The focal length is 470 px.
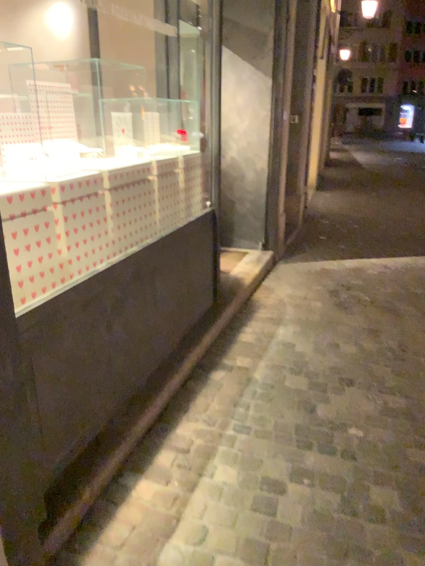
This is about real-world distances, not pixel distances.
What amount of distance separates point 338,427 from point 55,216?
5.26ft

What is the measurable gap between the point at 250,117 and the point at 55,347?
337 centimetres

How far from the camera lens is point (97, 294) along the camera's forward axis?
192 centimetres

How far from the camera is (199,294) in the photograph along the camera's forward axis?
3162 mm

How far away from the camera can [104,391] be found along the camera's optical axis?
80.9 inches

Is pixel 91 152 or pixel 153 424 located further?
pixel 91 152

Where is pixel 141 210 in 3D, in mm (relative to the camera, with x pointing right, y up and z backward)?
(-398, 380, -2678)

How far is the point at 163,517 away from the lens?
1692 millimetres

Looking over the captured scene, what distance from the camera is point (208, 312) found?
10.9ft

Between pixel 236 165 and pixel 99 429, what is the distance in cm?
319

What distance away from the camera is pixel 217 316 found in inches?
131

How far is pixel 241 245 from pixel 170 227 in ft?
6.19

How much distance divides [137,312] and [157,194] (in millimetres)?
869

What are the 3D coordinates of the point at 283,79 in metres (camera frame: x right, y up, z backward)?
(0.68, 1.87, -4.45)

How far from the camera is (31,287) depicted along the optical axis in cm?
176

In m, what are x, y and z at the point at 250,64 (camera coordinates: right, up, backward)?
(0.35, 1.92, -4.23)

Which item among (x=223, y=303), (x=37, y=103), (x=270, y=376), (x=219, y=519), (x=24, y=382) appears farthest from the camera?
(x=223, y=303)

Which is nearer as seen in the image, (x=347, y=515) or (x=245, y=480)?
(x=347, y=515)

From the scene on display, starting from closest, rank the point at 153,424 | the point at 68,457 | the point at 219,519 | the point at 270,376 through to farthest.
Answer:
the point at 219,519
the point at 68,457
the point at 153,424
the point at 270,376

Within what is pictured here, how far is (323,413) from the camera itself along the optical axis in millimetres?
2340

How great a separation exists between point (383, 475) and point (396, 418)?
0.46 meters

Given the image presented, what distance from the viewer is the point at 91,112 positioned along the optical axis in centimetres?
272

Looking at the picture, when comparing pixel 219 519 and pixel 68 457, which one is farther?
pixel 68 457
